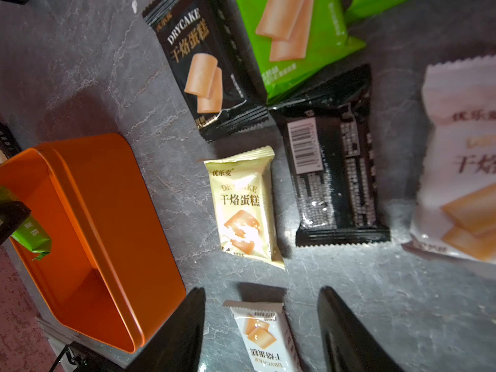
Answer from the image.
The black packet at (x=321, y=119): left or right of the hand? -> right
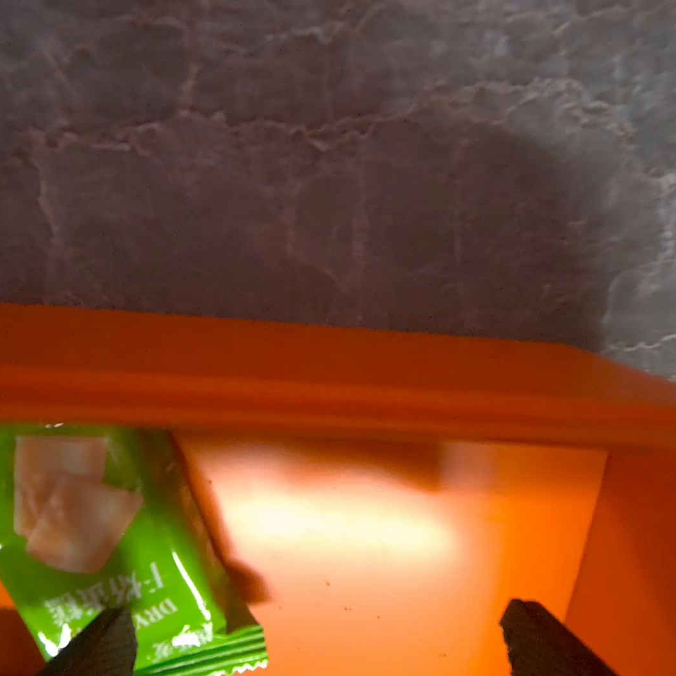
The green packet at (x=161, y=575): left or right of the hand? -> left
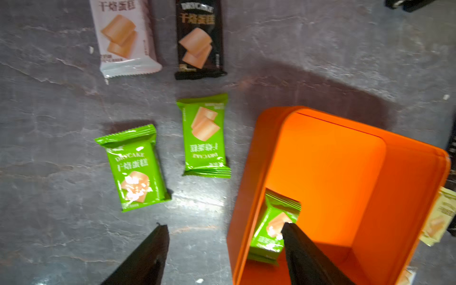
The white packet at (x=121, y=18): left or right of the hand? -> left
